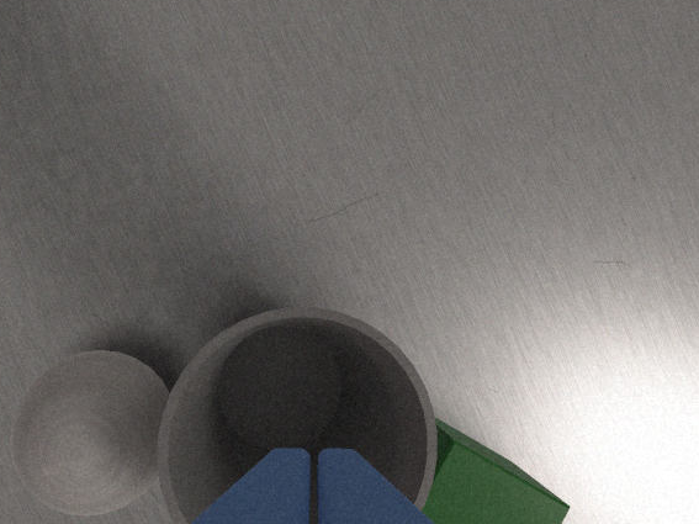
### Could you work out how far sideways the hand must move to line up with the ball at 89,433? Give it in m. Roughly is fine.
0.07 meters left, approximately.

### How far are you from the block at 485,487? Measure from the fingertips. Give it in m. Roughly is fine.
My estimate: 0.16 meters.

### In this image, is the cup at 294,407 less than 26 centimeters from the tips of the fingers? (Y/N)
Y

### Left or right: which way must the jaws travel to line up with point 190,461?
Left, no doubt.

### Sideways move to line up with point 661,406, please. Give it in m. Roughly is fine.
Just about 0.16 meters right.

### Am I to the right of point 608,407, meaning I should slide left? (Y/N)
N

